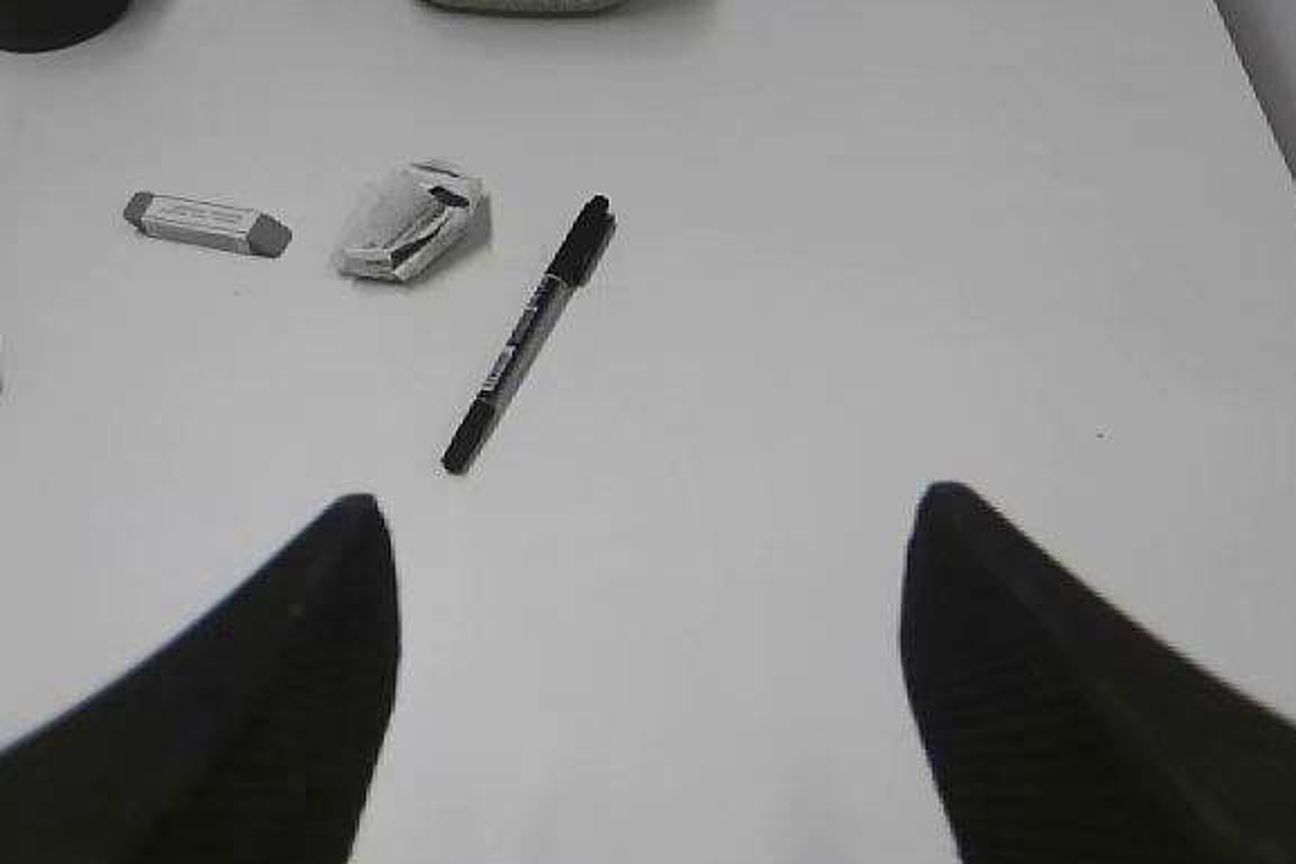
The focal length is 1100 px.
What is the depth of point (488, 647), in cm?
35.4
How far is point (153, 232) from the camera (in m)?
0.45
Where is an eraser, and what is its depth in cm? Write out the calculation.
Pixel: (167, 218)
Edge pixels: (127, 210), (290, 239)
Size in pixels = sqrt((290 - 127)^2 + (239 - 210)^2) = 166 px
Actual size ≈ 6.6 cm
Depth = focal length * actual size / size in pixels = 1100 * 6.6 / 166 = 43.7 cm
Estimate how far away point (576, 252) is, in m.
0.44
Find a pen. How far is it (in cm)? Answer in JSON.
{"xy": [567, 274], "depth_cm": 43.8}
